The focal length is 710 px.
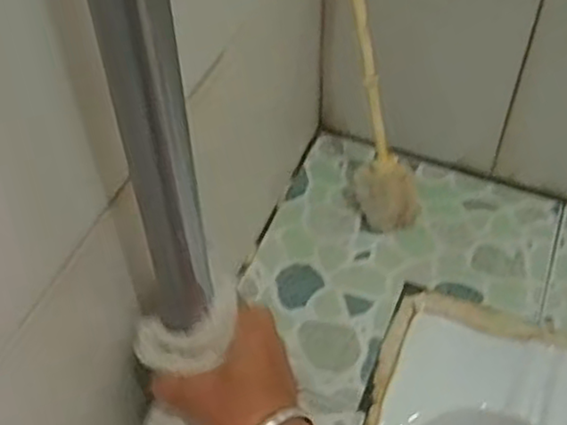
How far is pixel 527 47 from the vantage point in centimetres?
64.7

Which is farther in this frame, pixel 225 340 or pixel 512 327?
pixel 512 327

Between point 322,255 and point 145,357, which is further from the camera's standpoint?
point 322,255

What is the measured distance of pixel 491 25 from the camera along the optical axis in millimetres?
662

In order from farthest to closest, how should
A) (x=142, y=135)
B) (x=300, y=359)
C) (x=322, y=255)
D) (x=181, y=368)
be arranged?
1. (x=322, y=255)
2. (x=300, y=359)
3. (x=181, y=368)
4. (x=142, y=135)

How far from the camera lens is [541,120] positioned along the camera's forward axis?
0.697 metres

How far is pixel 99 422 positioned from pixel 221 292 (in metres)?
0.147

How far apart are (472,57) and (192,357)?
427mm

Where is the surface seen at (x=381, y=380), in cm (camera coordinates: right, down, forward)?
(8.6, 14.7, 62.0)

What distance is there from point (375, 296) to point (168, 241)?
32.5 centimetres

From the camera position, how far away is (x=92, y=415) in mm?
506

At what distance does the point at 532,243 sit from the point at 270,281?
26.8 centimetres

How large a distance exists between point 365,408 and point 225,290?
209 millimetres

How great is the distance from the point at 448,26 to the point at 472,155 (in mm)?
146

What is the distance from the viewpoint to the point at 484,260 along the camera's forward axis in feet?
2.287

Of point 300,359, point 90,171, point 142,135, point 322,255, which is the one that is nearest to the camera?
point 142,135

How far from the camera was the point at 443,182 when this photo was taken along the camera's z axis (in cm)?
76.2

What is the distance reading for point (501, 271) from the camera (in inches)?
27.11

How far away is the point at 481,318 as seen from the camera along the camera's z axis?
65.0 cm

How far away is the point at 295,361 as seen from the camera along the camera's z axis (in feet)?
2.056

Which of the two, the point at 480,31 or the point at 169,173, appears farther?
the point at 480,31

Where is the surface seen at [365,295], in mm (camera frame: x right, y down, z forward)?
(77, 78, 668)

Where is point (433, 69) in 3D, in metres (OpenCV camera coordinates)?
(0.156, -0.149, 0.735)
